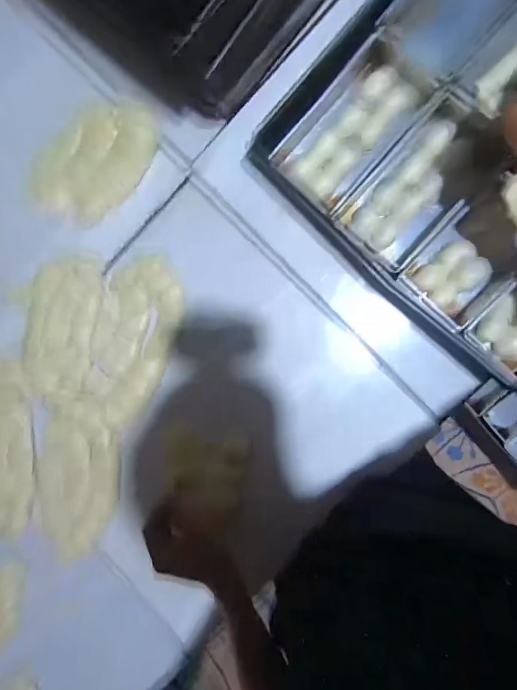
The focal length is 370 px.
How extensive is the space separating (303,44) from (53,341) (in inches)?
21.67

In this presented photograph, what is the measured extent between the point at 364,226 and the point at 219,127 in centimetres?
24.6

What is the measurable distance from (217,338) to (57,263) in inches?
10.22

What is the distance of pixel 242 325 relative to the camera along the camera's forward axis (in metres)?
0.56

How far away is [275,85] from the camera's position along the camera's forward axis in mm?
512

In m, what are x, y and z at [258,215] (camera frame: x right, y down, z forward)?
(0.000, -0.188, 0.539)

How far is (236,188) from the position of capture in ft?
1.76

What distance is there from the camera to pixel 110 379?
21.94 inches

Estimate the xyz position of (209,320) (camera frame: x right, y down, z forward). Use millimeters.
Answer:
(-74, -36, 563)

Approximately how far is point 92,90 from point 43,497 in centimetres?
60.9

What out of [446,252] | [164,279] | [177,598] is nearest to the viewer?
[446,252]

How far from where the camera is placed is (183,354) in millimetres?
556

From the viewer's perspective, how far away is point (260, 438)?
0.57 m

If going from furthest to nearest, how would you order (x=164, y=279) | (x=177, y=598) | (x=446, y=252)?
1. (x=177, y=598)
2. (x=164, y=279)
3. (x=446, y=252)

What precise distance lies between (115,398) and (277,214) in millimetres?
360

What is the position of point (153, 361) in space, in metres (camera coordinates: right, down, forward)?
(-0.155, 0.024, 0.549)

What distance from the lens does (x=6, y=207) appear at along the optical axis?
58.1cm

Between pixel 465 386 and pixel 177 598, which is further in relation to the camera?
pixel 177 598

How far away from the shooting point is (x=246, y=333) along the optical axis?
1.859 ft

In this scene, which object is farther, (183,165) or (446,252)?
(183,165)

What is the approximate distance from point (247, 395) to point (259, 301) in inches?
5.71

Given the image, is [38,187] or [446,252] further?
[38,187]

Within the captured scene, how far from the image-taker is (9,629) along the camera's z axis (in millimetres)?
576
